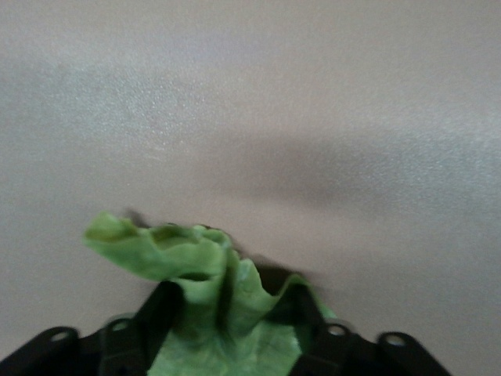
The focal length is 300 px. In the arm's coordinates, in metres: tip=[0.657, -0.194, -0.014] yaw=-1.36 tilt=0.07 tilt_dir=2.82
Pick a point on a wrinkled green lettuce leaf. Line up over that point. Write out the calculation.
Wrinkled green lettuce leaf: at (207, 301)
Where the gripper would land: (233, 306)
Offset right in the image ~ -0.007 m
Offset up in the image ~ 0.019 m
Image right, in the arm's axes = (cos(yaw), sin(yaw)) = (cos(-1.36), sin(-1.36)) = (0.209, -0.978)
Image up, in the arm's axes = (-sin(yaw), cos(yaw)) = (0.978, 0.209)
Move = offset right * image right + offset up * image up = -0.007 * (0.209, -0.978) + 0.019 * (0.978, 0.209) = (0.017, 0.011) m
Goal = tip + move = (0.657, -0.194) + (0.017, 0.011) = (0.674, -0.183) m
Distance to move = sqrt(0.017**2 + 0.011**2) = 0.02025 m
Lined up to begin with (within 0.02 m)? 0.02025 >= 0.02, so no
